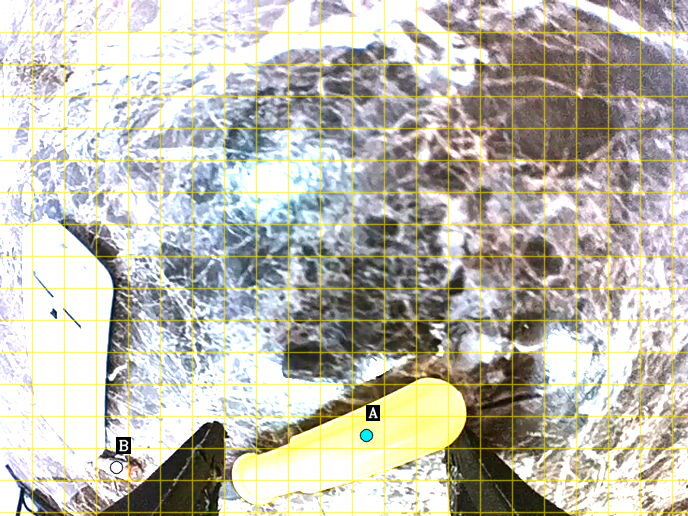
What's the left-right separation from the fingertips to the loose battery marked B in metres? left 0.12m
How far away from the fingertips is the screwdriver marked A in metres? 0.01m
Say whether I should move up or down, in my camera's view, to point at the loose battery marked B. down
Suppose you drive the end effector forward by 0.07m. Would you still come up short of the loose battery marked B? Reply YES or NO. NO
